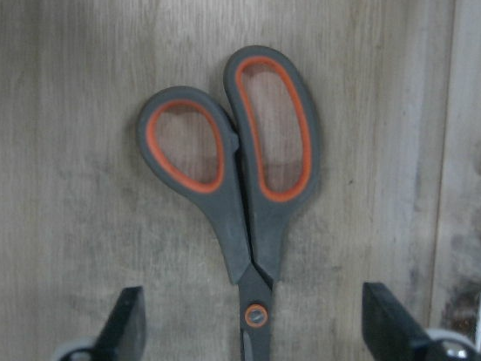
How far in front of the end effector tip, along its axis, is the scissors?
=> 0.9 in
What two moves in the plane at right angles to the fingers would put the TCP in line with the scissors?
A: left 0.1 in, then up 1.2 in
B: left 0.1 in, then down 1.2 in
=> A
